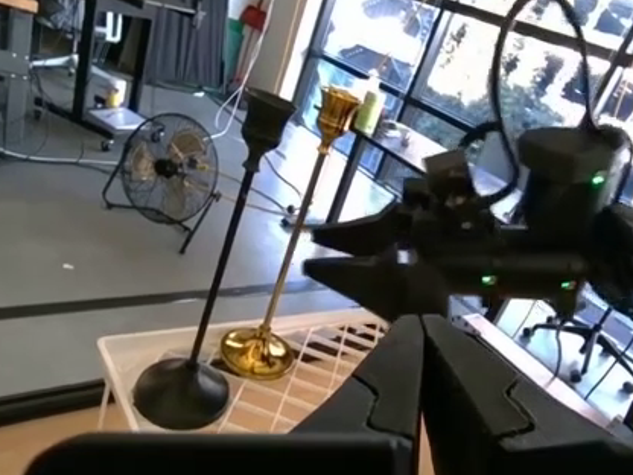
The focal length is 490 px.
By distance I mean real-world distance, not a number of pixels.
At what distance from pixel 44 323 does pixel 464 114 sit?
3340 mm

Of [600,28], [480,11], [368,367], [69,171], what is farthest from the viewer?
[480,11]

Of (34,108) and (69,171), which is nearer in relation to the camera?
(69,171)

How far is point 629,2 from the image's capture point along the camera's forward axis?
3029 millimetres

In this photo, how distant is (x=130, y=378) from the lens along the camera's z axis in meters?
0.379

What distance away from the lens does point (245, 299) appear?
2.346 m

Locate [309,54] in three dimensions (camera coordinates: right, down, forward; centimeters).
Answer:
(-5.1, -186.6, 510.0)

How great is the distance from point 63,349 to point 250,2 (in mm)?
4394

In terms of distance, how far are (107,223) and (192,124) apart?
64.2 cm

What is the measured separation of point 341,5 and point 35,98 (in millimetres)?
2815

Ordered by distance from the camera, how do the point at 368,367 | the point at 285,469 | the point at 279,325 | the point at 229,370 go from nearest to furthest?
1. the point at 285,469
2. the point at 368,367
3. the point at 229,370
4. the point at 279,325

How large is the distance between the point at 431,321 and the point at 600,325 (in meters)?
3.223

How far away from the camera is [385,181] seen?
4.379m

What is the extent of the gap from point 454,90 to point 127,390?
13.527 ft

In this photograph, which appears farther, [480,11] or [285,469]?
[480,11]

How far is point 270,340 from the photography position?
1.476ft

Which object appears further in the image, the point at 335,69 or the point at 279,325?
the point at 335,69

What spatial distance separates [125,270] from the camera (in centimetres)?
224.5

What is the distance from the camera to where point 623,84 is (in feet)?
10.195

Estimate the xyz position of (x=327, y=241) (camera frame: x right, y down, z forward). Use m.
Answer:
(0.011, 0.003, 0.414)

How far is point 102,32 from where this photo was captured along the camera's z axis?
3708 mm

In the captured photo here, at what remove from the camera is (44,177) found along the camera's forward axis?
2.750 m

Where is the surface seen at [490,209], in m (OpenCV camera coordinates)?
(0.134, -0.022, 0.366)
